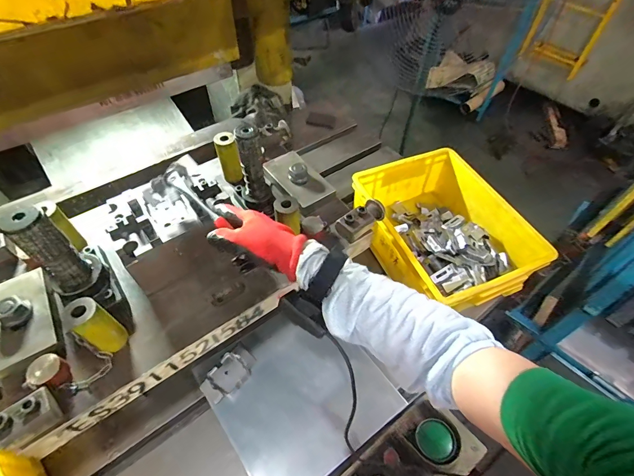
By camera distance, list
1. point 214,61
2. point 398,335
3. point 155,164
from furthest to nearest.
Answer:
1. point 155,164
2. point 398,335
3. point 214,61

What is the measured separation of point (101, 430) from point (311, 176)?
1.854 ft

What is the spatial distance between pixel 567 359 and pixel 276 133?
96.9 cm

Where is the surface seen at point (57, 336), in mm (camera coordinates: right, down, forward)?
(-370, 141, 490)

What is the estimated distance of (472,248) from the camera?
0.68 meters

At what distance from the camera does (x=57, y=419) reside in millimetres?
429

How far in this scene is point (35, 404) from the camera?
0.41 metres

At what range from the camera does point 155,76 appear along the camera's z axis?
12.36 inches

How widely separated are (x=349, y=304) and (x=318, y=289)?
41mm

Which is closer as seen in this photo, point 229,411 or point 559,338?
point 229,411

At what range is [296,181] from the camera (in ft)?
2.22

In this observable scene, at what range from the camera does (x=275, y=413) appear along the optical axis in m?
0.56

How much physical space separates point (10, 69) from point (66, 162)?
0.96 meters

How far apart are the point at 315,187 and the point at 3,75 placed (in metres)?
0.49

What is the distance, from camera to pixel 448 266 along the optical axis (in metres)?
0.65

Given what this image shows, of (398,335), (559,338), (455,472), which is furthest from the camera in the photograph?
(559,338)

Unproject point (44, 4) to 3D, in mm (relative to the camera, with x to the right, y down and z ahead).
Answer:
(-86, -74, 110)

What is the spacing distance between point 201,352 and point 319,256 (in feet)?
0.91

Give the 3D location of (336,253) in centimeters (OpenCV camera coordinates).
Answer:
(2.4, 1.9, 40.8)

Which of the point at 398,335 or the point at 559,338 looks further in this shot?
the point at 559,338

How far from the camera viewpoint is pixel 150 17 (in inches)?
10.96

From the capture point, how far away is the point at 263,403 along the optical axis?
565 millimetres
